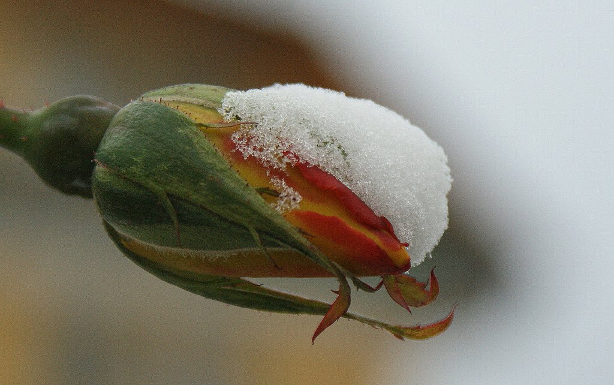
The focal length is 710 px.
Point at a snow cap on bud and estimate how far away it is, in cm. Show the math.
Location: (351, 152)
Opposite edges: (231, 92), (446, 205)
Apparent size = √((446 - 231)² + (205 - 92)²) = 243 px
True size ≈ 2.2 cm
Depth = focal length · true size / apparent size = 710 · 2.2 / 243 = 6.4 cm
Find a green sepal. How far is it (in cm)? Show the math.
Location: (264, 296)
Opposite edges: (107, 232), (443, 330)
Apparent size = √((443 - 107)² + (330 - 232)²) = 350 px
True size ≈ 3.4 cm
Depth = focal length · true size / apparent size = 710 · 3.4 / 350 = 6.9 cm
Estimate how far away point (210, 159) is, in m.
0.06
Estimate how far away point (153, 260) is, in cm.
6.8
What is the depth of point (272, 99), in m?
0.07
